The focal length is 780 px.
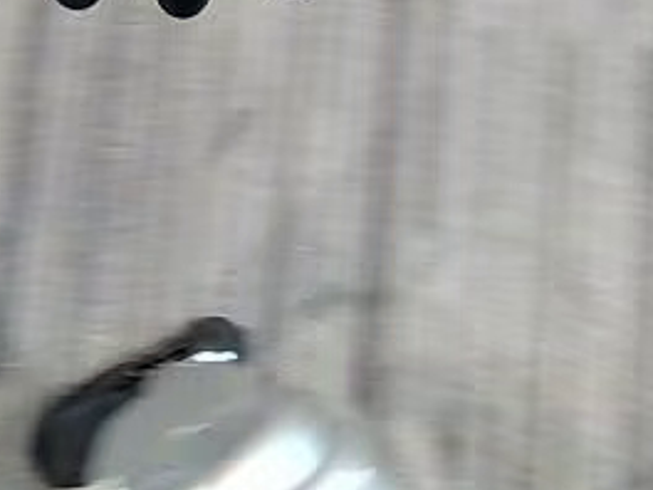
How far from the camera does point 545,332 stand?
638 mm

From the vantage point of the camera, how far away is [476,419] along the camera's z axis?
627 millimetres

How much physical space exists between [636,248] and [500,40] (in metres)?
0.181

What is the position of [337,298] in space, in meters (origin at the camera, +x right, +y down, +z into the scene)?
(0.006, 0.039, 0.600)

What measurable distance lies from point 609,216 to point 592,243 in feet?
0.078

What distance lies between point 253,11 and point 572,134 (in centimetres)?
25.2

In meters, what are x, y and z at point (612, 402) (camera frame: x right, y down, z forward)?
(0.196, 0.111, 0.650)

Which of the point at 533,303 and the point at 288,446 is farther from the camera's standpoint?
the point at 533,303

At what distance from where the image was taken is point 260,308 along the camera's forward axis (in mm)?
588

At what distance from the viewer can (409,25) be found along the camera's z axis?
23.91 inches

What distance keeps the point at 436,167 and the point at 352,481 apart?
372mm

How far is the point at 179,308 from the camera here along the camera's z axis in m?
0.574

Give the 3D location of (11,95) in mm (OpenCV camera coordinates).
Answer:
(-236, -113, 552)

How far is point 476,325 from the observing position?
2.052 ft

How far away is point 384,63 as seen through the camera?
1.979 feet

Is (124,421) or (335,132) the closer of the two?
(124,421)

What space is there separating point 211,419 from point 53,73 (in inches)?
14.75

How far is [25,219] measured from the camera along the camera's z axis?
1.821 ft

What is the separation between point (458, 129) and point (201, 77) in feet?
0.635

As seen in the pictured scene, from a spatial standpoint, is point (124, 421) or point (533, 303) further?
point (533, 303)

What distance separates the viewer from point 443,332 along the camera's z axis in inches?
24.40
